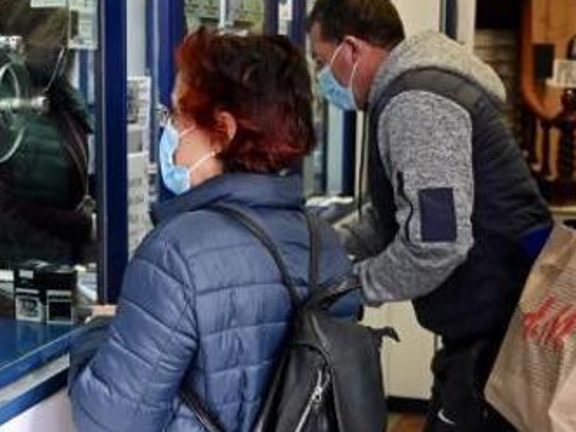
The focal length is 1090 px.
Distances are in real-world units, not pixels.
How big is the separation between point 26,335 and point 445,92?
94 cm

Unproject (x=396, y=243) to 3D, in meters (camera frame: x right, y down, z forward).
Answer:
(0.21, 0.06, 2.17)

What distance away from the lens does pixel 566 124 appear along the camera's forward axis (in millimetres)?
10513

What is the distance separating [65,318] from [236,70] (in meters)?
0.68

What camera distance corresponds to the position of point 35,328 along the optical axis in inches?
79.4

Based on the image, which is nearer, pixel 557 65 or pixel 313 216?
pixel 313 216

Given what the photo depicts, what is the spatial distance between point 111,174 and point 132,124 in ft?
0.48

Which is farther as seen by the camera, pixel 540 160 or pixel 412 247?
pixel 540 160

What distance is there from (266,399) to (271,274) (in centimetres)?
18

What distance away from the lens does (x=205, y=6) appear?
8.96ft

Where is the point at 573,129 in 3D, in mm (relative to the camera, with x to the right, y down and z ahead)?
(2649, -807, 10526)

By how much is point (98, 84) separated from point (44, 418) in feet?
2.25

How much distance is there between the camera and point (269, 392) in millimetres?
1588

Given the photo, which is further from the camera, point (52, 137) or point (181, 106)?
point (52, 137)

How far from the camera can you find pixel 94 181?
214 cm

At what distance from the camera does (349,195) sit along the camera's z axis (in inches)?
173

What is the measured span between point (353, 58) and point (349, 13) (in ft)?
0.33

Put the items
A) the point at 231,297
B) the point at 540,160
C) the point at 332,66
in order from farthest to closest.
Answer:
the point at 540,160 > the point at 332,66 > the point at 231,297

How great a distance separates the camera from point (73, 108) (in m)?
2.11

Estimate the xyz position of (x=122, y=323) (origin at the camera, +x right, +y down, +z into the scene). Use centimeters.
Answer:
(-24, 15, 154)

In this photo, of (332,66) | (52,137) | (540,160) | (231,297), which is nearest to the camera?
(231,297)

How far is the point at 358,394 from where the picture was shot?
5.34 feet

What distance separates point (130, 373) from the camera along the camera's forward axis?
151cm
